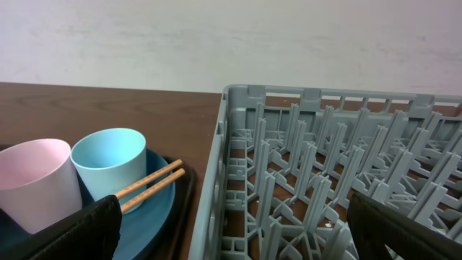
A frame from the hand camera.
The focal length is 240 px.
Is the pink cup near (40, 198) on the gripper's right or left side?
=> Left.
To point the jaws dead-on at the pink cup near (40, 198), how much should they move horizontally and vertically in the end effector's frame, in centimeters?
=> Left: 17.7 cm / down: 7.8 cm.
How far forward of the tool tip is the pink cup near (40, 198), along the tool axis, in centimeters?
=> Approx. 9.7 cm.
